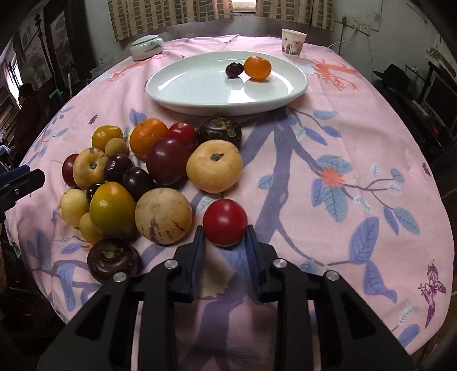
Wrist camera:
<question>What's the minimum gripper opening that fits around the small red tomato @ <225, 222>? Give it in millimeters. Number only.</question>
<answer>29</answer>
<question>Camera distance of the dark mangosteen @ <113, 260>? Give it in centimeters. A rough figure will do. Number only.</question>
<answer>9</answer>
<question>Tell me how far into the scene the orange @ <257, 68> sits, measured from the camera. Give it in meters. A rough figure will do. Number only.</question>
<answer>0.23</answer>
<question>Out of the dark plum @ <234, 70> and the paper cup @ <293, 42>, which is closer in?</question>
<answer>dark plum</answer>
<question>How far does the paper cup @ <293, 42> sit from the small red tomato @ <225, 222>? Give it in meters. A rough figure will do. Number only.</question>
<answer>0.50</answer>
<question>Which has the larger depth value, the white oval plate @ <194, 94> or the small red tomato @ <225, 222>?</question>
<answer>white oval plate</answer>
